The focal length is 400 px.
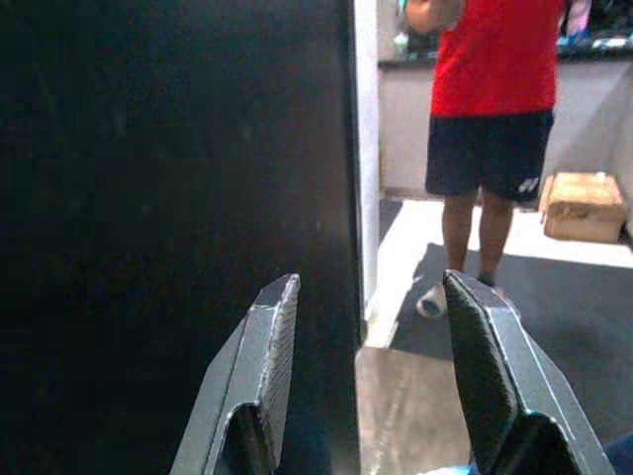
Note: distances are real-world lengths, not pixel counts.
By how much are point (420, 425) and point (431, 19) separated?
1.008 meters

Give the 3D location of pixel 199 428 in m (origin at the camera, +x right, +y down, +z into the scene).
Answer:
(-0.020, 0.031, 0.066)

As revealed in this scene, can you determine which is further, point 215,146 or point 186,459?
point 215,146

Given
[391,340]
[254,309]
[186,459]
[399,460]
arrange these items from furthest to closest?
1. [391,340]
2. [399,460]
3. [254,309]
4. [186,459]

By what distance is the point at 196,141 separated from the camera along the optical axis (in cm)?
19.0

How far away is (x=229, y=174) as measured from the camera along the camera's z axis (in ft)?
0.714

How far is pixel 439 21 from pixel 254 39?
88.1 cm

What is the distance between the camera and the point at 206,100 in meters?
0.193

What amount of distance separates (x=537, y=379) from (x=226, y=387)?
0.180 ft

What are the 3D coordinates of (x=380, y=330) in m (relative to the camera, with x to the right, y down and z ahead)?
(0.208, 0.310, 1.372)

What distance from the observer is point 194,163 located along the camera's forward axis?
191 mm

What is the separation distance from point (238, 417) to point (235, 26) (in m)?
0.198

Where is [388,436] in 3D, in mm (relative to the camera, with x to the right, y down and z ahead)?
(176, 505, 1026)

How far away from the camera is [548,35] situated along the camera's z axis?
99.0 centimetres

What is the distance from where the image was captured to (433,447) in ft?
3.251

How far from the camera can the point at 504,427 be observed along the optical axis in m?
0.069

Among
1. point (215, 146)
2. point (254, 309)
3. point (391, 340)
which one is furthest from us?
point (391, 340)

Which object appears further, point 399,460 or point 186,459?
point 399,460

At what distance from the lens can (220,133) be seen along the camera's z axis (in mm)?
206

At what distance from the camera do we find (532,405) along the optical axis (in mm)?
66

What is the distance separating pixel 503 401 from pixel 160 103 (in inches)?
6.37

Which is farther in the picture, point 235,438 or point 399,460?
point 399,460
